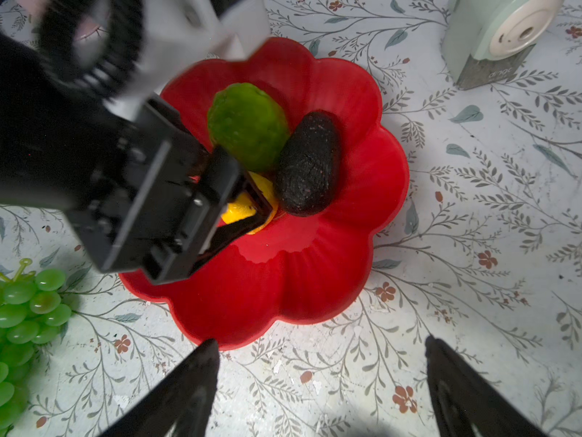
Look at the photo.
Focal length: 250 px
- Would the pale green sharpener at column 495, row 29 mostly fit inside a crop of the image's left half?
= no
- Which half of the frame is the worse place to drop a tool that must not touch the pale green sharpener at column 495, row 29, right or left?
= right
